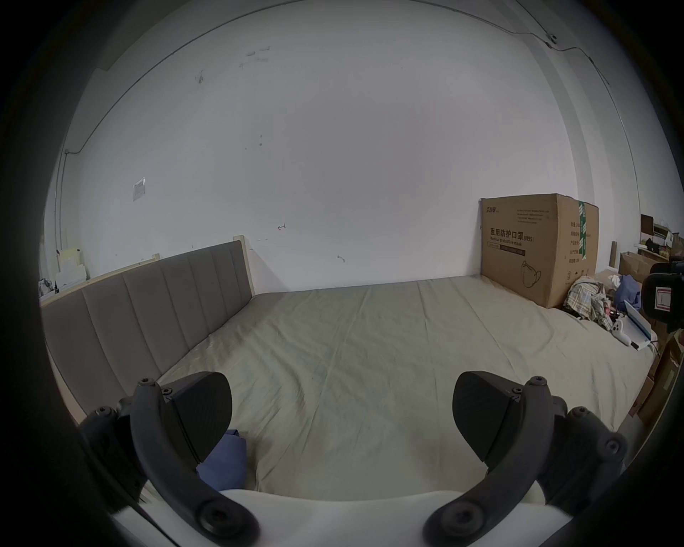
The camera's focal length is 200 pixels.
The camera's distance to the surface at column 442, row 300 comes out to 33.4 inches.
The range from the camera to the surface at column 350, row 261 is 47.0 inches.
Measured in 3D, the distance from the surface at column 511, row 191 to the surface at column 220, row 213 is 78.8 inches.
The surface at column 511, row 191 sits 39.6 inches from the camera.
